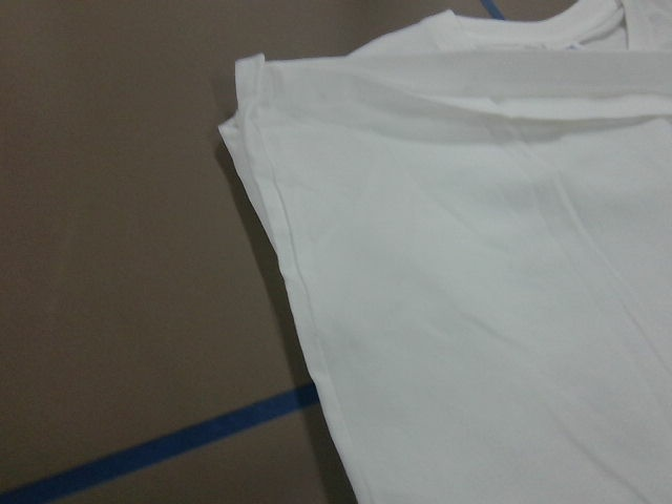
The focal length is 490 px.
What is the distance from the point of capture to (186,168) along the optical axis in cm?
24.6

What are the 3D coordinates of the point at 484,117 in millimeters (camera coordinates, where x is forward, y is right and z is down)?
(293, 89, -83)

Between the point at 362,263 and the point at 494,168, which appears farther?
the point at 494,168

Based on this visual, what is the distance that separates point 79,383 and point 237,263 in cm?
8.2

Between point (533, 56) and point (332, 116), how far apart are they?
145 millimetres

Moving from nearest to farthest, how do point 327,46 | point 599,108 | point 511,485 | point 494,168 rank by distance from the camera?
1. point 511,485
2. point 494,168
3. point 327,46
4. point 599,108

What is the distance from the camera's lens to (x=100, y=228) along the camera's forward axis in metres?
0.226

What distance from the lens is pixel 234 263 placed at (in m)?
0.229

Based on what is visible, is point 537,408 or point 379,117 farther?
point 379,117

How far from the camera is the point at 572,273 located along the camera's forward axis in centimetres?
26.1

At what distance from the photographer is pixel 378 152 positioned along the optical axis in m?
0.271

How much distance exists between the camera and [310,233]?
237mm

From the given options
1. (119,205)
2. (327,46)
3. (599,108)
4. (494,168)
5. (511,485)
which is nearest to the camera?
(511,485)

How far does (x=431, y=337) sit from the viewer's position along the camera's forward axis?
0.738 ft

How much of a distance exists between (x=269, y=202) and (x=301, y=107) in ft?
0.213

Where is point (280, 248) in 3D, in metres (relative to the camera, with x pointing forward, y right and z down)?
(0.232, -0.026, -0.003)

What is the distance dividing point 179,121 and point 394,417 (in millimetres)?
183

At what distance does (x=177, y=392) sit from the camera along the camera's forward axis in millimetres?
201

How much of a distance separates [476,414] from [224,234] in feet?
0.464

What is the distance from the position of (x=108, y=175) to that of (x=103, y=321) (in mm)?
74

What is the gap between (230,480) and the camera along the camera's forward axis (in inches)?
7.56

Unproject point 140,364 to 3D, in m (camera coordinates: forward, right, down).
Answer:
(0.203, -0.082, 0.046)
